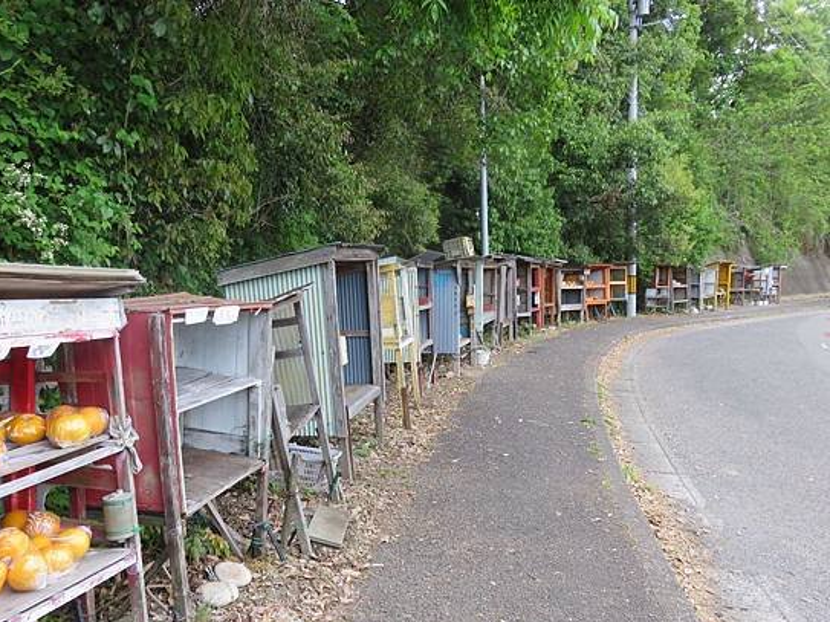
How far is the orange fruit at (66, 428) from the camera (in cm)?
282.8
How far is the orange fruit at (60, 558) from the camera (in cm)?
271.9
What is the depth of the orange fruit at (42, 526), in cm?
288.9
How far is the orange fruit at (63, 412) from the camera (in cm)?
290.4
